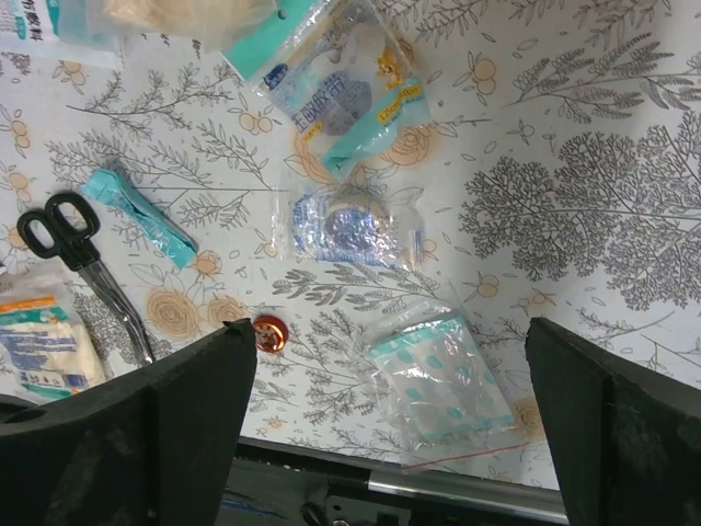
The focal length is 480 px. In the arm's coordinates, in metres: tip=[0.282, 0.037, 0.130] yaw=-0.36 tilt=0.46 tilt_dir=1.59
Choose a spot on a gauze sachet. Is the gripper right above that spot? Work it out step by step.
Gauze sachet: at (319, 59)
Going straight down, the gripper lands at: (434, 202)
Offset right in the picture: about -0.058 m
Offset up in the picture: about 0.073 m
Picture right, in the arm's axes = (cos(yaw), sin(yaw)) = (cos(-0.36), sin(-0.36)) = (0.936, -0.352)
Picture up, in the arm's axes = (-sin(yaw), cos(yaw)) = (0.352, 0.936)
Move = offset right * picture right + offset up * picture up = -0.058 * (0.936, -0.352) + 0.073 * (0.352, 0.936) = (-0.029, 0.089) m
Target = tip + move = (0.282, 0.037) + (-0.029, 0.089) = (0.253, 0.126) m
Length of the move = sqrt((-0.029)^2 + 0.089^2) = 0.094 m
Lined up (within 0.02 m)? 0.094 >= 0.02, so no
